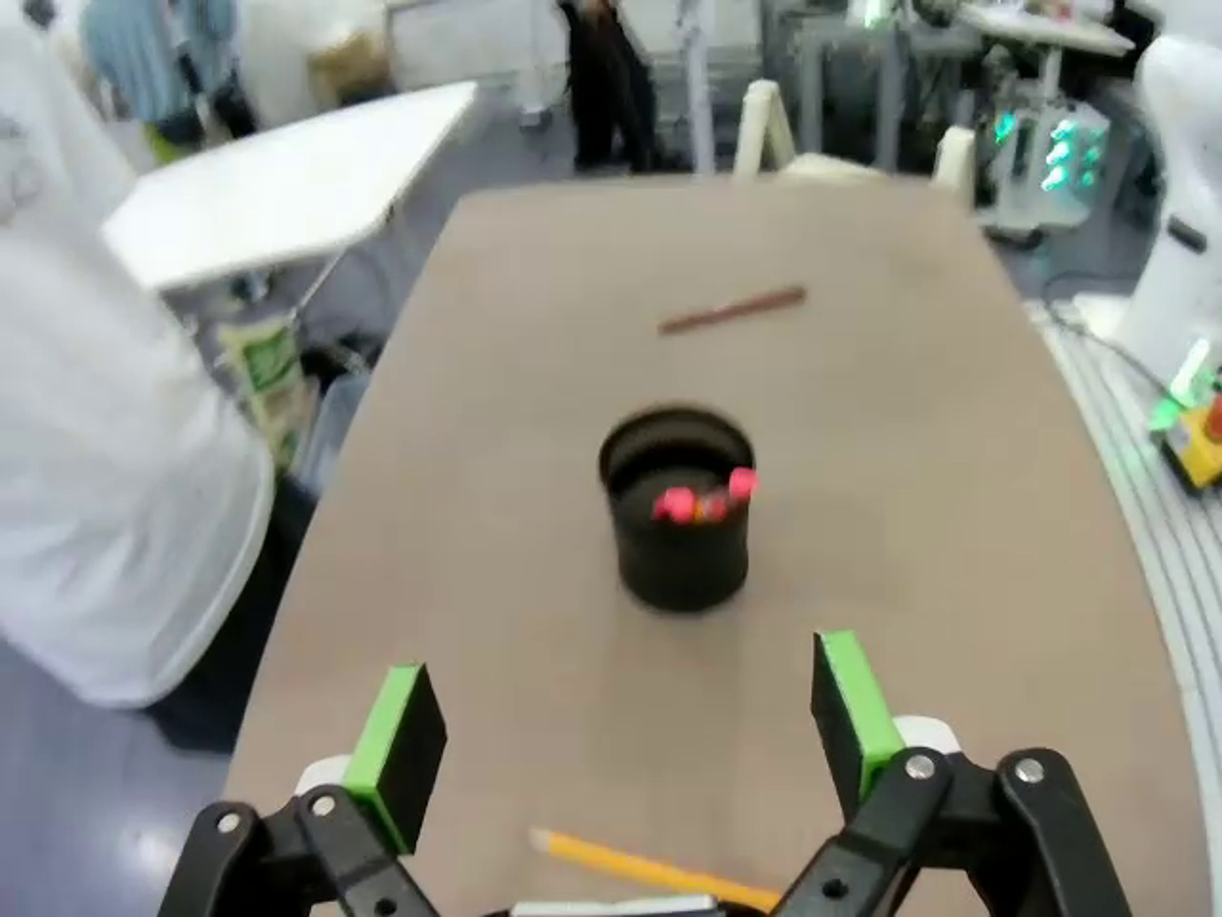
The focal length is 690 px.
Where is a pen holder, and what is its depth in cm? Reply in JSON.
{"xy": [676, 564], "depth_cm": 36.4}
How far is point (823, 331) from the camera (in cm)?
56.4
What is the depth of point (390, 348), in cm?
61.9
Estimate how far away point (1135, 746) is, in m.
0.31
